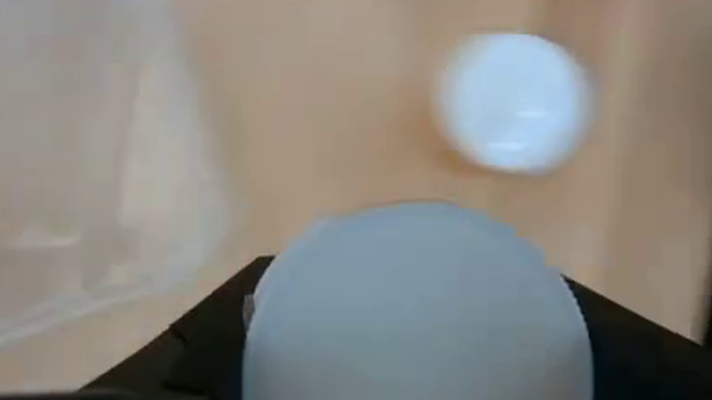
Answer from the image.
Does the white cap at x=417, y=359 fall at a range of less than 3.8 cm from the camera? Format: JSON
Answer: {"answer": false}
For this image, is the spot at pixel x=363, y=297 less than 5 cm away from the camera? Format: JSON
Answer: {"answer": false}
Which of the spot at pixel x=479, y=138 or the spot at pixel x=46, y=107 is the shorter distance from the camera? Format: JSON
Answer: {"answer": "spot at pixel x=479, y=138"}
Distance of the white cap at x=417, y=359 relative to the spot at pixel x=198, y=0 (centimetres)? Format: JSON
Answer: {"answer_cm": 22.3}
